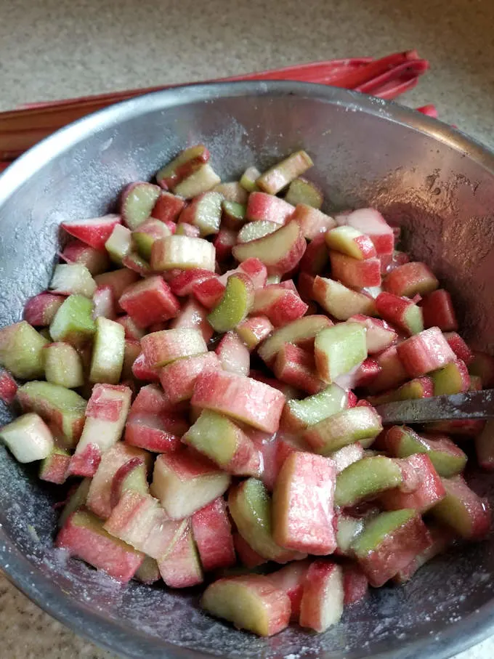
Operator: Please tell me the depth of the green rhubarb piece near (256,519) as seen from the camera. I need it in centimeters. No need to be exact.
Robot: 29 cm
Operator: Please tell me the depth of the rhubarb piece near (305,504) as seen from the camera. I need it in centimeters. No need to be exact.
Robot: 28 cm
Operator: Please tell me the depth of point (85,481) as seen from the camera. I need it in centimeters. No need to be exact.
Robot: 30 cm
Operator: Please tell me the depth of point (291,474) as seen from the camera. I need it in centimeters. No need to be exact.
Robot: 28 cm
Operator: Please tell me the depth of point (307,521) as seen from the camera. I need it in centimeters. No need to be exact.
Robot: 28 cm
